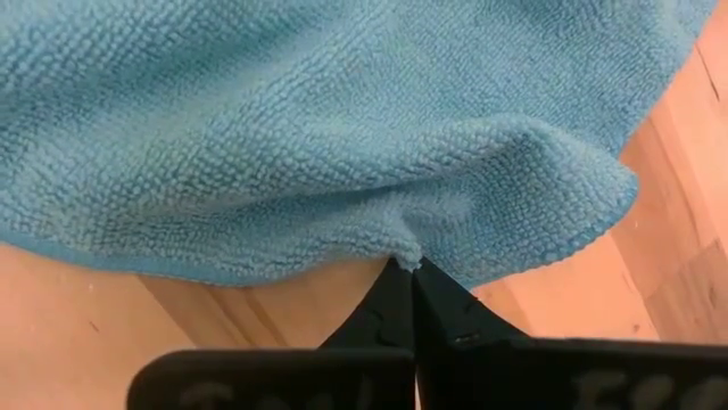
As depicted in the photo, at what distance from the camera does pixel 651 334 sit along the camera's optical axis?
143mm

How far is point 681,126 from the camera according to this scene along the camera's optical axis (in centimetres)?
13.7

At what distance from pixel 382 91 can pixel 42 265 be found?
96mm

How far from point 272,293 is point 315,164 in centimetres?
3.9

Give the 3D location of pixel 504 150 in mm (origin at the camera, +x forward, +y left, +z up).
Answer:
(99, -38, 15)

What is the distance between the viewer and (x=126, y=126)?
8.8cm

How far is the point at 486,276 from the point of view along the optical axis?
10.9cm

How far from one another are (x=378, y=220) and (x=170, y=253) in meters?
0.054

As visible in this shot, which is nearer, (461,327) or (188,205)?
(461,327)

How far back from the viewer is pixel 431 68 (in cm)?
10.6

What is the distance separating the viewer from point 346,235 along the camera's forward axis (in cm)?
9.7

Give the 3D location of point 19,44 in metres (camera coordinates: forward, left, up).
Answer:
(0.080, 0.075, 0.035)

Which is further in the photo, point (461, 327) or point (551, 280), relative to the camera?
point (551, 280)

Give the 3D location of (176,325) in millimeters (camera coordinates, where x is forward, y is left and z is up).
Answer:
(98, 50, -32)

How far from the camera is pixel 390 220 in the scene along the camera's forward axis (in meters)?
0.099

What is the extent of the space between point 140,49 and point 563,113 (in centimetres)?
12.1

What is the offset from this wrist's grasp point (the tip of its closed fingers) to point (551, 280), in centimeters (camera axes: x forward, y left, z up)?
(1.8, -5.4, -0.7)

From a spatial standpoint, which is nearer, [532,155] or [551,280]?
[532,155]

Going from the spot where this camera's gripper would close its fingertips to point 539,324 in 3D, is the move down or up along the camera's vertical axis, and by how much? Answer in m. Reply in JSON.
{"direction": "down", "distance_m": 0.023}

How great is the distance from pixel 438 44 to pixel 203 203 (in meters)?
0.078

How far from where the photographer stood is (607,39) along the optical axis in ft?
0.387

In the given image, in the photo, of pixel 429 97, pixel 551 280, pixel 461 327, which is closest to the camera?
pixel 461 327

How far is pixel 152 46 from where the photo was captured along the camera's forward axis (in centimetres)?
8.6

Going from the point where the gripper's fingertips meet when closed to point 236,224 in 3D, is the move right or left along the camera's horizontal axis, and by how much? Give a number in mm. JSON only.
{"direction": "left", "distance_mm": 44}

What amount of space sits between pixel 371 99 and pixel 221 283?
6.3 centimetres

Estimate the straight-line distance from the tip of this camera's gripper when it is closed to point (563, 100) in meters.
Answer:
0.075

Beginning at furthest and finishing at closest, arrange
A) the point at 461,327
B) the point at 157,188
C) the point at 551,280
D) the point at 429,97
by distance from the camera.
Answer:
the point at 551,280 → the point at 429,97 → the point at 157,188 → the point at 461,327
